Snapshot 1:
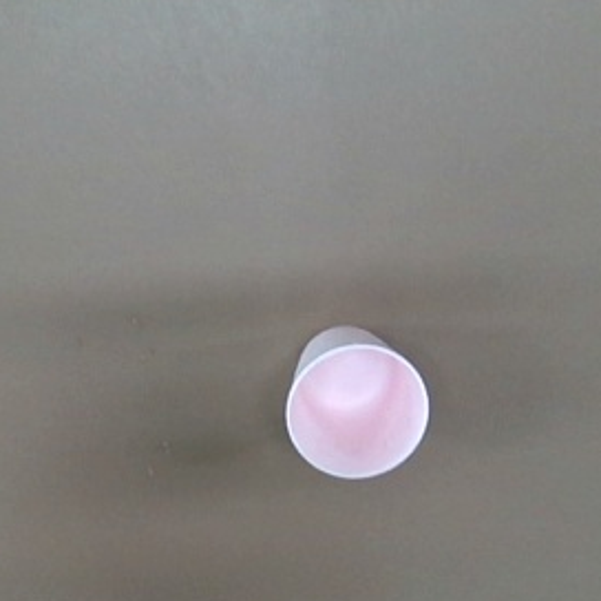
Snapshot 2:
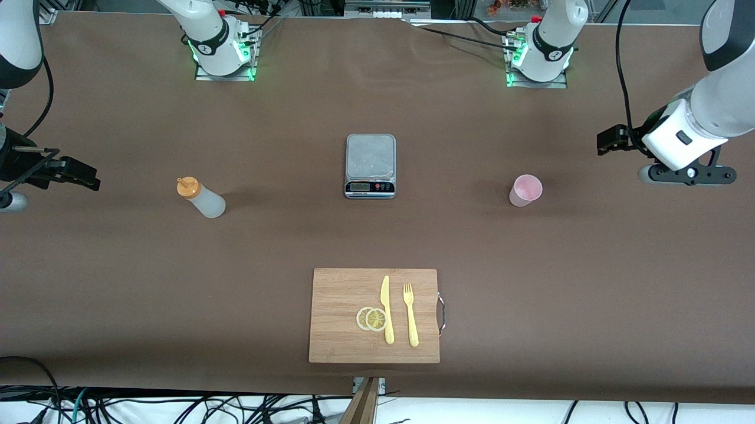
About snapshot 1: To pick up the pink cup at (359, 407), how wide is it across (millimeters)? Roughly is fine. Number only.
84
